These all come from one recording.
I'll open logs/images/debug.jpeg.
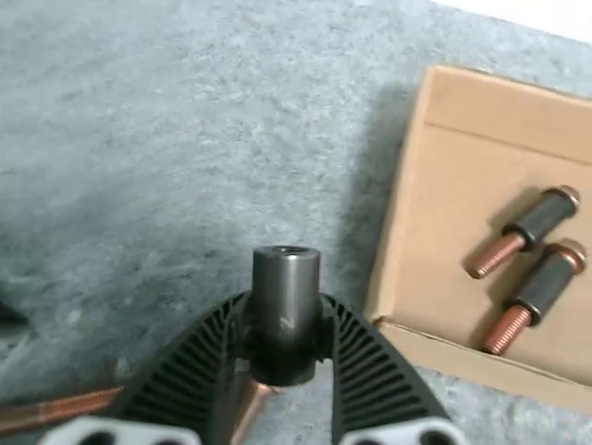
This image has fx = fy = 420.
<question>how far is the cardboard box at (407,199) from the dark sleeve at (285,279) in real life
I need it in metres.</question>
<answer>0.089</answer>
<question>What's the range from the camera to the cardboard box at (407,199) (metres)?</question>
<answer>0.181</answer>
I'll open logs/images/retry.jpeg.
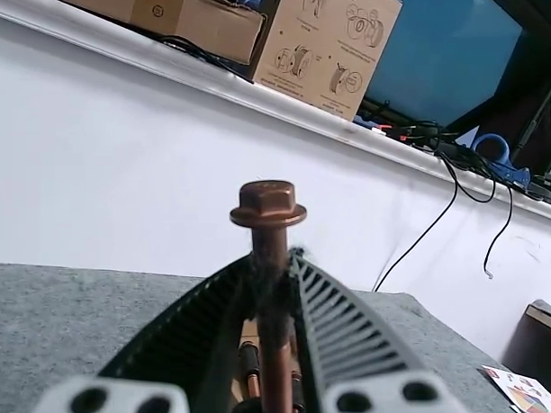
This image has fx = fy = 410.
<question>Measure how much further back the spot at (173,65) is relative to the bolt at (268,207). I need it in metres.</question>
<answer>0.292</answer>
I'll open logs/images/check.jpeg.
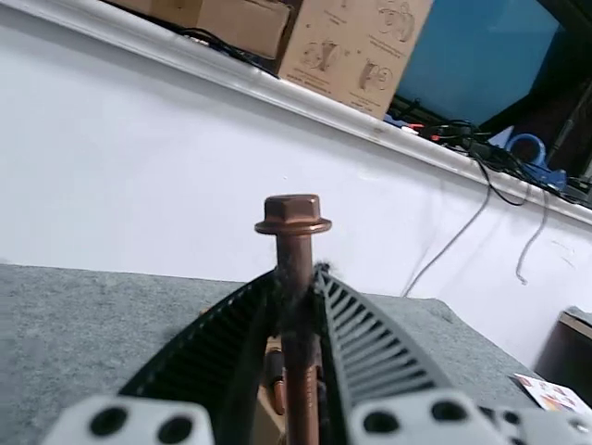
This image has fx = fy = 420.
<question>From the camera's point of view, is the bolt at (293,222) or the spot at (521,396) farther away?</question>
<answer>spot at (521,396)</answer>
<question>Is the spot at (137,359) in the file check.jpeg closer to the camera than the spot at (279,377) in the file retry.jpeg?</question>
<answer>no</answer>
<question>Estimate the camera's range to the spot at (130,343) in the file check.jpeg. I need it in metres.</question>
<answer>0.373</answer>
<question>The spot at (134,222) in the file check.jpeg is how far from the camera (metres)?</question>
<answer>0.472</answer>
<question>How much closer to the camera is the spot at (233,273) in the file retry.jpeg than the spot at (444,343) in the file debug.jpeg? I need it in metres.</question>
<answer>0.023</answer>
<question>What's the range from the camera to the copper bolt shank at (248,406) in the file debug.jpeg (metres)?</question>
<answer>0.165</answer>
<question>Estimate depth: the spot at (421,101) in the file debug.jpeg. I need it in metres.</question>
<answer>0.216</answer>
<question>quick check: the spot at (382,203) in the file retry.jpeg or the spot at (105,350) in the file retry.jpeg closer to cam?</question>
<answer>spot at (105,350) in the file retry.jpeg</answer>
